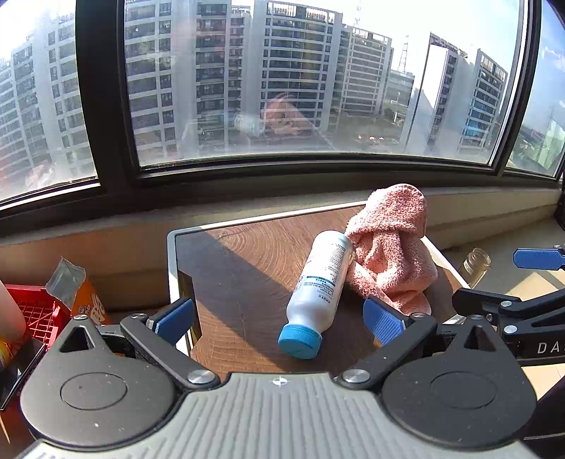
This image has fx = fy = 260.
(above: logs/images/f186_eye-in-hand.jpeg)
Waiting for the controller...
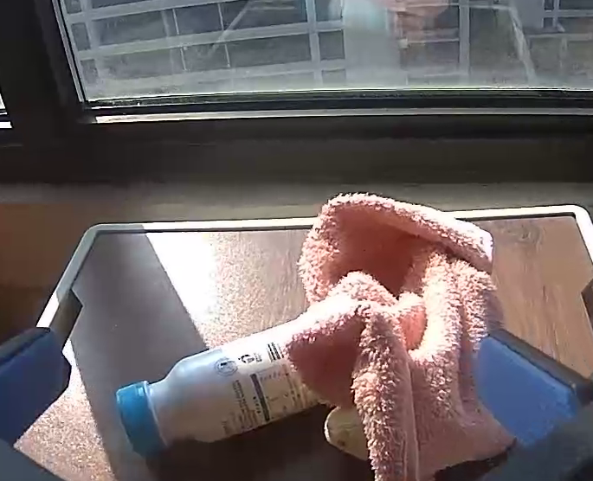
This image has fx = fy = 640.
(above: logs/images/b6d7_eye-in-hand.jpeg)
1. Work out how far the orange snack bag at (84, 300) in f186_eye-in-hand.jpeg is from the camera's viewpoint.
about 0.349 meters
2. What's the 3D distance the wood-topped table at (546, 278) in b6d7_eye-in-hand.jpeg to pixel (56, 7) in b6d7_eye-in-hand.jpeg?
about 0.485 meters
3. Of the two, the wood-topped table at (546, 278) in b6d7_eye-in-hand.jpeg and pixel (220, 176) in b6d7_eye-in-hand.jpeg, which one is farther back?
pixel (220, 176) in b6d7_eye-in-hand.jpeg
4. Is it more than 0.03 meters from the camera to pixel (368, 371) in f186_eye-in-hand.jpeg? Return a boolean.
true
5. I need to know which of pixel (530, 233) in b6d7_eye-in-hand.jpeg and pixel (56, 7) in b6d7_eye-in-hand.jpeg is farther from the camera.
pixel (56, 7) in b6d7_eye-in-hand.jpeg
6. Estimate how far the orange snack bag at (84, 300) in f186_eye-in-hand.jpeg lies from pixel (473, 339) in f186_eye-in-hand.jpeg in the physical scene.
about 0.478 meters
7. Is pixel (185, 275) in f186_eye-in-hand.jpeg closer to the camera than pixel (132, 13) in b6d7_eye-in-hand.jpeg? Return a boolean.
true
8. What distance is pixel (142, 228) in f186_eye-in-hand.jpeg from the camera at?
about 0.434 meters
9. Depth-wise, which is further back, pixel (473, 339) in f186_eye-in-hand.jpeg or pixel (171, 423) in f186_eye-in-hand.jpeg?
pixel (473, 339) in f186_eye-in-hand.jpeg
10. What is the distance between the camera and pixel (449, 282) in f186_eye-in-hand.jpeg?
about 0.364 meters
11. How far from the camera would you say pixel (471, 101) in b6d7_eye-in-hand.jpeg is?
about 0.534 meters
